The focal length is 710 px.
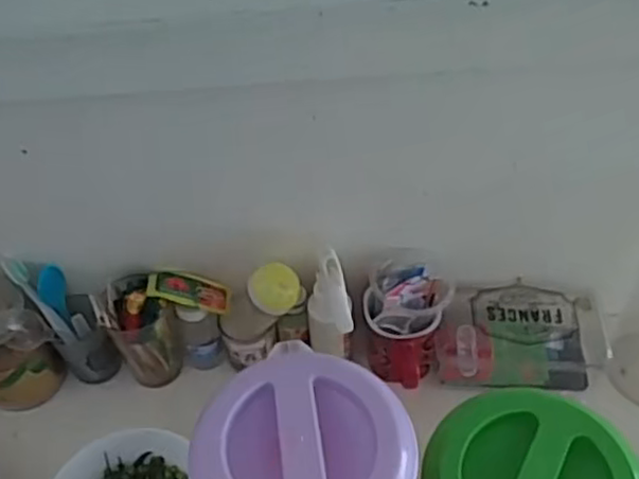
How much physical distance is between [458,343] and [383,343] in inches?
3.13

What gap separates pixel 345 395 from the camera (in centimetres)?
41.8

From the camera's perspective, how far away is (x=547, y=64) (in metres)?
0.69

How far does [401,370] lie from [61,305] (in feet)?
1.03

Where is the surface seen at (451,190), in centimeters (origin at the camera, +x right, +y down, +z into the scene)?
(13.7, -5.1, 74.9)

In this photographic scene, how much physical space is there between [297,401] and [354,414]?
3.4cm

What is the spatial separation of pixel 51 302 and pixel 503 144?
462 millimetres

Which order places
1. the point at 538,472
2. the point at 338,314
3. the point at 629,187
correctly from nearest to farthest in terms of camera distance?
the point at 538,472
the point at 338,314
the point at 629,187

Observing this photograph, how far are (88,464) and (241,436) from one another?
0.25 m

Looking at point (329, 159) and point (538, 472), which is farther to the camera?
point (329, 159)

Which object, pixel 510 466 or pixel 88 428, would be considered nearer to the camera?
pixel 510 466

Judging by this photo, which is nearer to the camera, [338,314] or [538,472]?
[538,472]

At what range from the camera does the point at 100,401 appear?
67.8 centimetres

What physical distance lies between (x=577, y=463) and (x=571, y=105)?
35.2 centimetres

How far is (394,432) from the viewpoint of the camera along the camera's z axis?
401 mm

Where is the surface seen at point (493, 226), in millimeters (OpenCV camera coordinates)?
(176, -13, 735)

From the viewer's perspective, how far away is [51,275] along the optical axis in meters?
0.64

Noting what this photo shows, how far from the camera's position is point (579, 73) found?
671 mm

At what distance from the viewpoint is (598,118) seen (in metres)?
0.67

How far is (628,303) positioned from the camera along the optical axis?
64.5 centimetres

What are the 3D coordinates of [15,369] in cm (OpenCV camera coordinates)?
(-27.0, 11.5, 62.0)

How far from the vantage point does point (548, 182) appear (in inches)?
27.63

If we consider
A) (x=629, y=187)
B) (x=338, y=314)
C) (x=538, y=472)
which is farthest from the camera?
(x=629, y=187)
